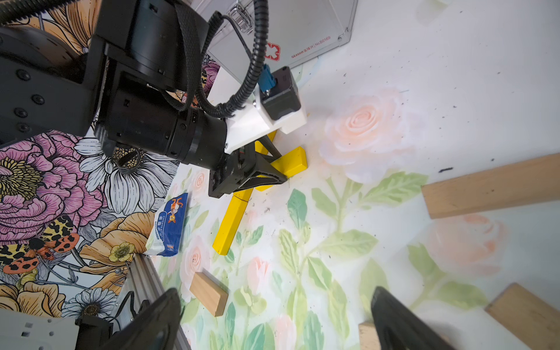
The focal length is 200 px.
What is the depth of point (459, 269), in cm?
14.8
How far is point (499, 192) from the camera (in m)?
0.140
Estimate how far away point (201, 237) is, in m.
0.397
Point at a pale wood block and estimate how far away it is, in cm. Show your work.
Location: (207, 290)
Edges: (201, 303), (217, 284)
Size in the image = sqrt((217 - 201)^2 + (303 - 284)^2) = 25 px
Real size ≈ 3.8 cm
Distance = focal length * real size / size in the image = 200 * 3.8 / 25 = 30.4 cm
